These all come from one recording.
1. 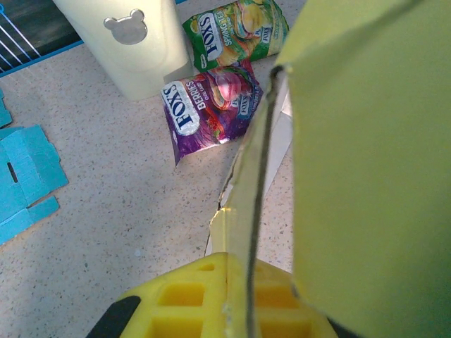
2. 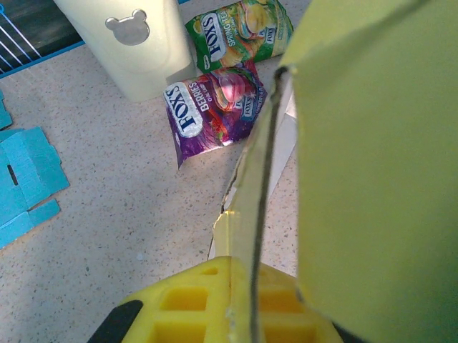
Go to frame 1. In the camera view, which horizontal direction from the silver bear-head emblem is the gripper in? right
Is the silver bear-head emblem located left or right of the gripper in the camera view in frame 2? left
